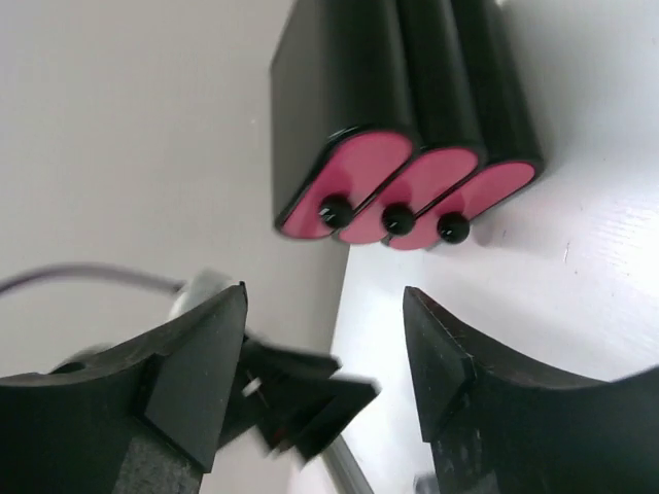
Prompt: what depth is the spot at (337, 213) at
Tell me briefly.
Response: The camera is 30.6 centimetres from the spot at (337, 213).

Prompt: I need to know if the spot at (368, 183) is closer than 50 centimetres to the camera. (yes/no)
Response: Yes.

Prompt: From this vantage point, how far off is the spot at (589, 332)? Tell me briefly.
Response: About 28.4 centimetres.

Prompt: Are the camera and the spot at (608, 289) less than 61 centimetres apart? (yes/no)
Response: Yes.

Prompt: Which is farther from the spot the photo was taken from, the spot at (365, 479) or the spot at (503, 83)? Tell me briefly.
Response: The spot at (365, 479) sits farther back.

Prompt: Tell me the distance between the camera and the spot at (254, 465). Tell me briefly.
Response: Approximately 77.0 centimetres.

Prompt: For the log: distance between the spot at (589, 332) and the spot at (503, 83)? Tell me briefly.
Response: 19.5 centimetres

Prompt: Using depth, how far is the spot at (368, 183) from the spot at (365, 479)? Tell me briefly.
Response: The distance is about 44.4 centimetres.

